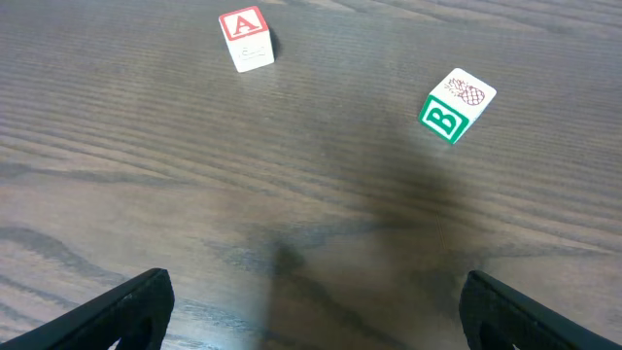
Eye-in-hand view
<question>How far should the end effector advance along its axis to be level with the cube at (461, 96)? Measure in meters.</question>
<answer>approx. 0.123m</answer>
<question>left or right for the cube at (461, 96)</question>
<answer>right</answer>
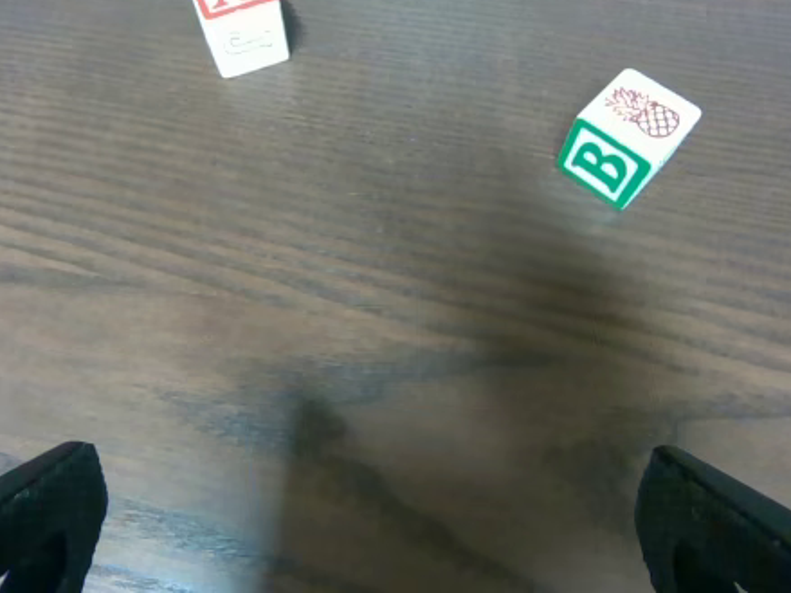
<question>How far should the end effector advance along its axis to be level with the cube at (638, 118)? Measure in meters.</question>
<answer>approx. 0.124m</answer>
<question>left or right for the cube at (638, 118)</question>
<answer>right</answer>
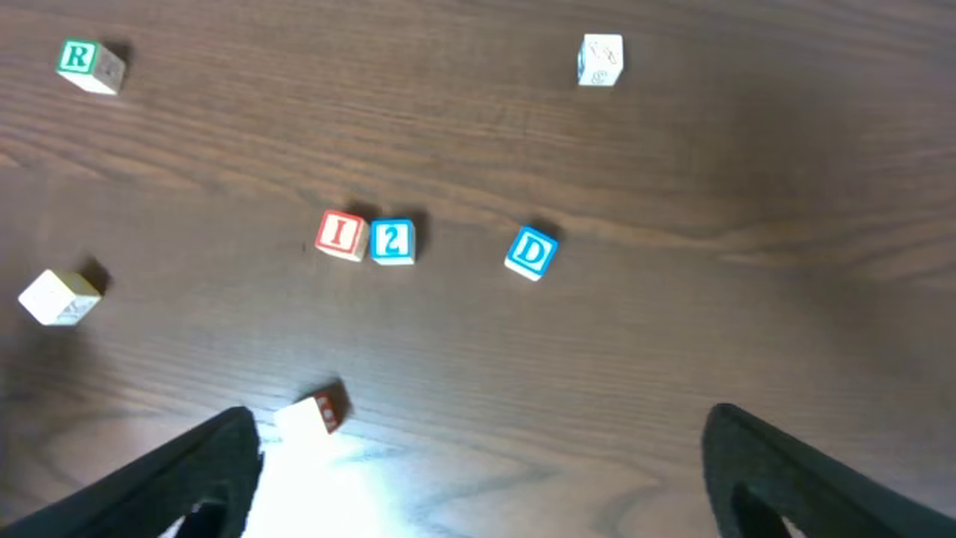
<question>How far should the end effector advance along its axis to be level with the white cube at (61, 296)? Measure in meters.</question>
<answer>approx. 0.245m</answer>
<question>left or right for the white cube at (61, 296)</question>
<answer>left</answer>
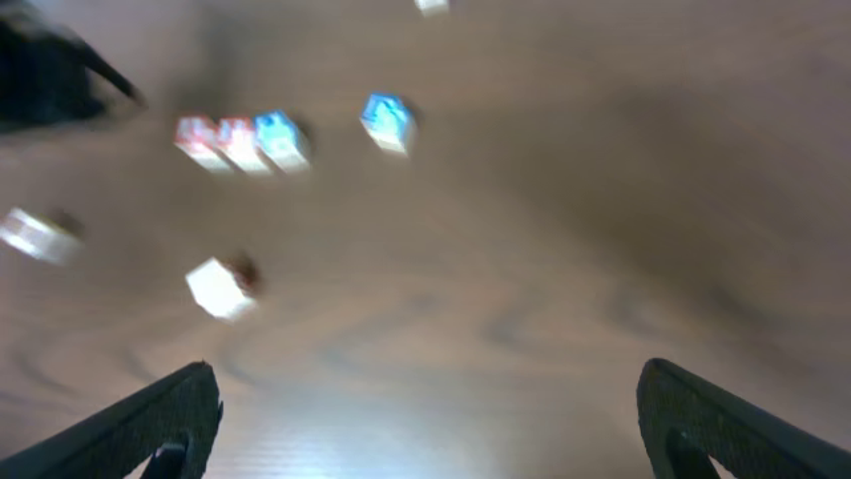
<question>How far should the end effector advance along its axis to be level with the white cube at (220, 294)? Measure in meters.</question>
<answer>approx. 0.239m</answer>
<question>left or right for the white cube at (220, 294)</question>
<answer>left</answer>
